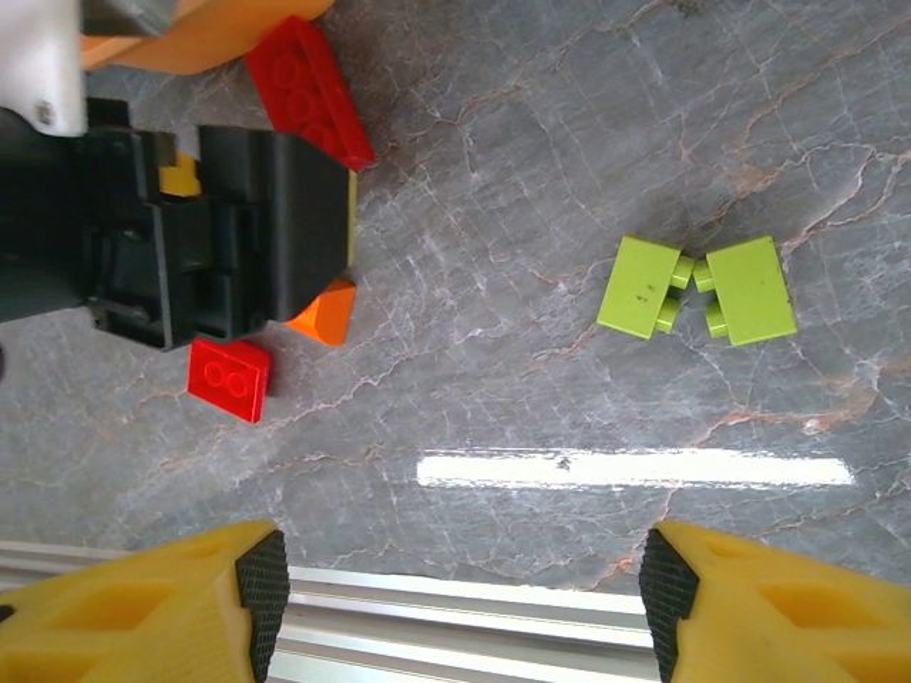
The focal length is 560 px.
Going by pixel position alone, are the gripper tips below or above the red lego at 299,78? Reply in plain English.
In the camera image, the gripper tips are below the red lego at 299,78.
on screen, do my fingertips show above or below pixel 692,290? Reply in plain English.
The fingertips appear below pixel 692,290 in the image.
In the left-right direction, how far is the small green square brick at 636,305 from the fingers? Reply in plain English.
The lateral move that lines the hand up with the small green square brick at 636,305 is 5.9 cm right.
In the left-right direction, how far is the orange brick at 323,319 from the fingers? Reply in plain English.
The lateral move that lines the hand up with the orange brick at 323,319 is 6.4 cm left.
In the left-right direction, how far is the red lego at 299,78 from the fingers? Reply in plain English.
The lateral move that lines the hand up with the red lego at 299,78 is 6.9 cm left.
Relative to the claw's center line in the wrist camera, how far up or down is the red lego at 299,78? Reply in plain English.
Aligning the fingers with the red lego at 299,78, as seen in the wrist camera, takes a vertical move of 6.8 cm up.
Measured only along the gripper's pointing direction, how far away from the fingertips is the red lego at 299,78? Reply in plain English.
Measured along the approach axis, the fingertips are short of the red lego at 299,78 by 19.1 cm.
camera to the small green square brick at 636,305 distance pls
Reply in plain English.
The camera's distance to the small green square brick at 636,305 comes out to 18.8 cm.
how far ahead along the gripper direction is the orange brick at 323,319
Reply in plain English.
The forward distance from the fingertips along the gripper's pointing direction to the orange brick at 323,319 is 16.5 cm.
